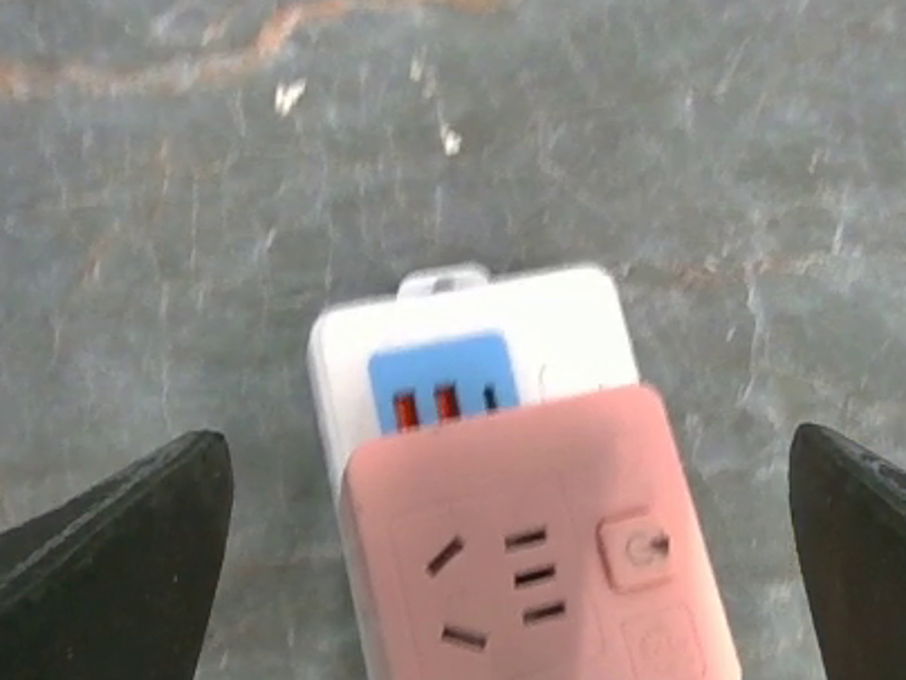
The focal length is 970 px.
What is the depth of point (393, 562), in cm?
16.1
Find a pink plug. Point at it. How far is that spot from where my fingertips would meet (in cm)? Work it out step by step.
Where the fingertips would meet: pixel (507, 454), depth: about 14.9 cm
Pink plug: pixel (555, 649), depth: about 16.2 cm
Ahead = object depth - fingertip depth = 16.2 - 14.9 = 1.3 cm
Right of the fingertips: about 0.8 cm
Down from the fingertips: about 3.4 cm
Distance = sqrt(ahead^2 + right^2 + down^2) = sqrt(1.3^2 + 0.8^2 + 3.4^2) = 3.7 cm
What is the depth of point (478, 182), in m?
0.28
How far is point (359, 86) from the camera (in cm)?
28.3
